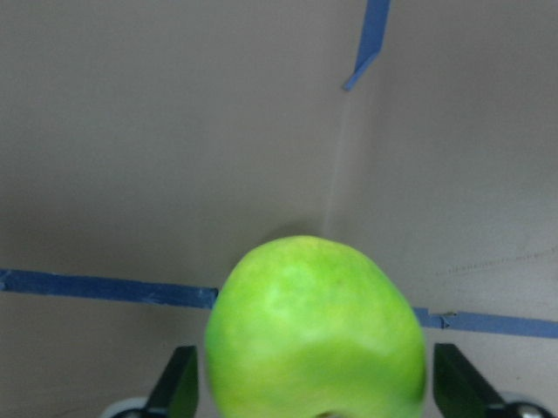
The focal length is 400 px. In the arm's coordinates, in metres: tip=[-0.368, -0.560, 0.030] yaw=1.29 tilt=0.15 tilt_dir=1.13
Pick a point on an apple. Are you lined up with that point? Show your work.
Apple: at (312, 335)
Where the gripper would land: (312, 355)
Error right in the image ~ -0.004 m
Error up in the image ~ 0.017 m
Image right, in the arm's axes = (cos(yaw), sin(yaw)) = (cos(1.29), sin(1.29)) = (0.277, 0.961)
Image up, in the arm's axes = (-sin(yaw), cos(yaw)) = (-0.961, 0.277)
Move = error right * image right + error up * image up = -0.004 * (0.277, 0.961) + 0.017 * (-0.961, 0.277) = (-0.017, 0.001) m
New position = tip + move = (-0.368, -0.560) + (-0.017, 0.001) = (-0.385, -0.559) m
Length of the move = sqrt((-0.017)**2 + 0.001**2) = 0.017 m
Lined up (within 0.02 m)? 0.017 < 0.02, so yes
